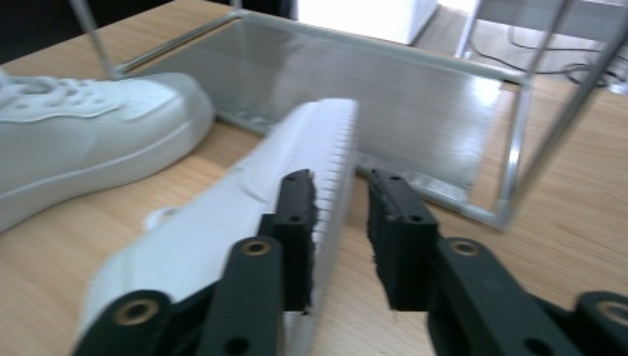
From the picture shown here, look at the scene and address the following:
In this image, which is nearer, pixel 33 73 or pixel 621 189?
pixel 621 189

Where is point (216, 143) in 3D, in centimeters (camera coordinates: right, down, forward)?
(-9.9, -3.5, 33.2)

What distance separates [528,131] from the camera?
0.351 m

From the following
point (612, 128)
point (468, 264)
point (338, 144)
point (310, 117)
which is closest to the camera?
point (468, 264)

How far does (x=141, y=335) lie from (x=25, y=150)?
0.855ft

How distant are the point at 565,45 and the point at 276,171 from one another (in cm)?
251.3

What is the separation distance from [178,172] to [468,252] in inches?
11.16

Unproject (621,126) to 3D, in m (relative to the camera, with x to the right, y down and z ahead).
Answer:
(0.344, -0.057, 0.358)

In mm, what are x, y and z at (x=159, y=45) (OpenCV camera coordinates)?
(-237, -203, 491)

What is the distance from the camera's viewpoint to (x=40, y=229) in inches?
10.14

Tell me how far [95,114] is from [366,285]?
0.247 m

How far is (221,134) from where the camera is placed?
0.342m

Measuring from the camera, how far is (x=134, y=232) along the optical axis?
0.257 meters

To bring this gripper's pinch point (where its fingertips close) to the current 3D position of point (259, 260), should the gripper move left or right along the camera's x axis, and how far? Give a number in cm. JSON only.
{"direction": "left", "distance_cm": 2.0}

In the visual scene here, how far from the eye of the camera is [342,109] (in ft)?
0.649

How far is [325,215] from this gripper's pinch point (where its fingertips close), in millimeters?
20

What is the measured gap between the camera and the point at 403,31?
6.066 ft

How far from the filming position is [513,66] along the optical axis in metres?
1.760

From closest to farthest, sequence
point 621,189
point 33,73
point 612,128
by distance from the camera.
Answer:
point 621,189 < point 612,128 < point 33,73

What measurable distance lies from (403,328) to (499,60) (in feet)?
6.669

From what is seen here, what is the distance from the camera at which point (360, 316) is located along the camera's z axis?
21.2 centimetres

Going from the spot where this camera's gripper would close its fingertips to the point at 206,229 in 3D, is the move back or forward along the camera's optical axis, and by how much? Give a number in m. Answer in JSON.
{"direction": "forward", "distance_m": 0.040}

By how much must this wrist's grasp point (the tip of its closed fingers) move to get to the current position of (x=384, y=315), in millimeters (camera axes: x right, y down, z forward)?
(38, 85, 101)

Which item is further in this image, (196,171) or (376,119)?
(376,119)

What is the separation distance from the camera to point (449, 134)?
34.2cm

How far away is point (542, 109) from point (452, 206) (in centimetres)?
21.9

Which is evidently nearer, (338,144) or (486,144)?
(338,144)
